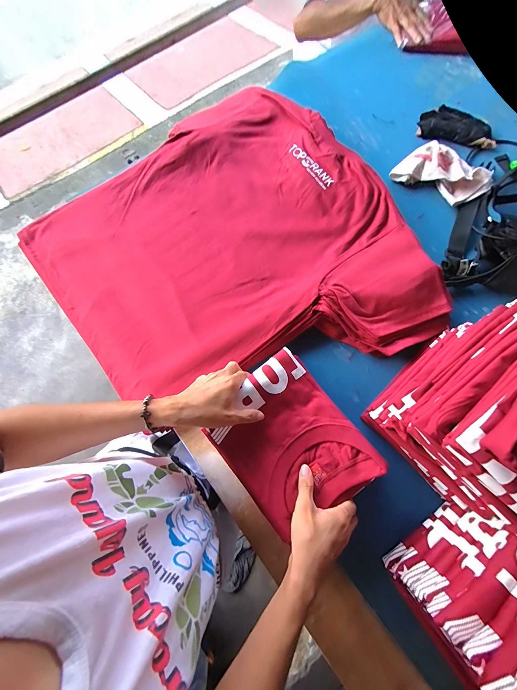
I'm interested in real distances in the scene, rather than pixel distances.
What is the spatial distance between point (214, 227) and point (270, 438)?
43.2 cm

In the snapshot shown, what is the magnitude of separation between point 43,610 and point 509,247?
32.10 inches

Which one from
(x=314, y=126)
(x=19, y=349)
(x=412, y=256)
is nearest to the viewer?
(x=412, y=256)

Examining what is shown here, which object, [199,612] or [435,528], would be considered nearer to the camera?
[199,612]

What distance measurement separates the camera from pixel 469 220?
0.574 meters

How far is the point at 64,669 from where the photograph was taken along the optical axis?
15.5cm

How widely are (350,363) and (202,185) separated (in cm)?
50.1

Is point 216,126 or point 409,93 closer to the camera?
point 216,126

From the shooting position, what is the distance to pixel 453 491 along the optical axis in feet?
1.292

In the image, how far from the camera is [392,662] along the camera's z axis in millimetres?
400

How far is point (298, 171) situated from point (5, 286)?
1.748m

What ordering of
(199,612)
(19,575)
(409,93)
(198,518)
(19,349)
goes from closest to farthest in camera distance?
(19,575) → (199,612) → (198,518) → (409,93) → (19,349)

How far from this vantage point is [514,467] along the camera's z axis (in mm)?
208

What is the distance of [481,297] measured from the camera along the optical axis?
54.1 centimetres

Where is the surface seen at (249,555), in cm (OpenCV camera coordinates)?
(-3.9, 92.3, 117.2)

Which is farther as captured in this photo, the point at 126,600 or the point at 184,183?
the point at 184,183

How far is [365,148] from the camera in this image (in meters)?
0.642

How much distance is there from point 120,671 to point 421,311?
58.4cm

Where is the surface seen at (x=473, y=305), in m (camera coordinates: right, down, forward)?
(0.441, -0.081, 0.546)

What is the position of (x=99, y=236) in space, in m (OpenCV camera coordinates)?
(-0.324, -0.221, 0.543)

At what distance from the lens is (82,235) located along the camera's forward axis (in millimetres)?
556

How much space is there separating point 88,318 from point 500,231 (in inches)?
32.22

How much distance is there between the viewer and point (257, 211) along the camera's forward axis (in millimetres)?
568
